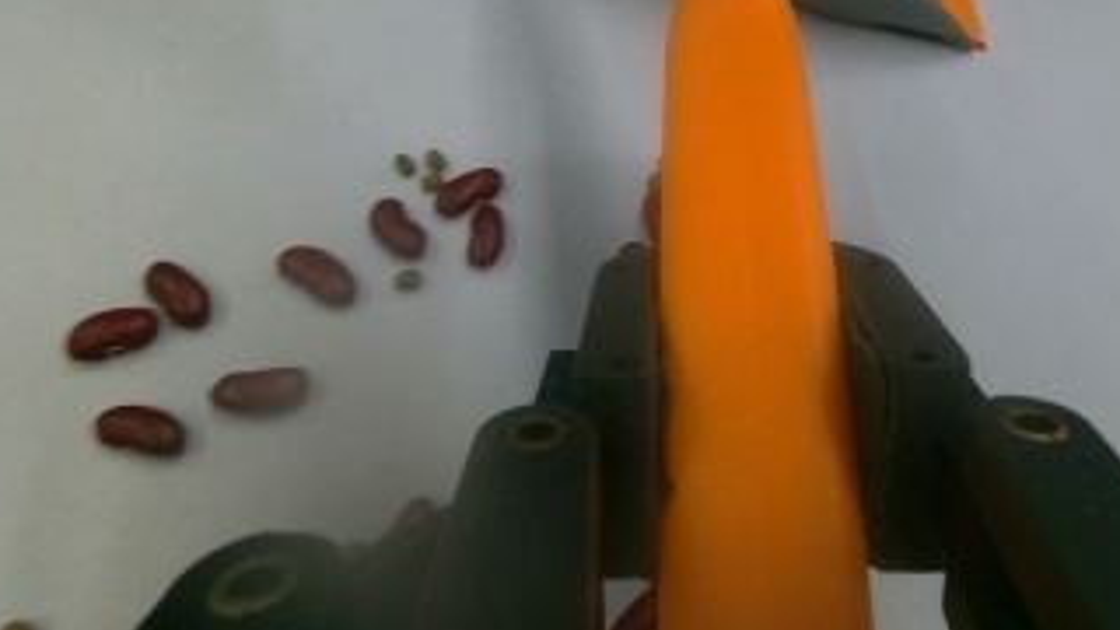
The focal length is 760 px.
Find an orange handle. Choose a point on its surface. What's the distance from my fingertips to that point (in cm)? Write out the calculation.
Where the fingertips would meet: at (734, 309), depth ≈ 11.2 cm
Orange handle: at (764, 600), depth ≈ 7.3 cm
Forward = object depth - fingertip depth = 7.3 - 11.2 = -3.9 cm
Right of the fingertips ≈ 0.0 cm
Down from the fingertips ≈ 2.6 cm
Total distance = √(forward² + right² + down²) = √((-3.9)² + 0.0² + 2.6²) = 4.7 cm
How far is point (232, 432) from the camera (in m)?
0.135
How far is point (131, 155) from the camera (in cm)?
15.9
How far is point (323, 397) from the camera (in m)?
0.141
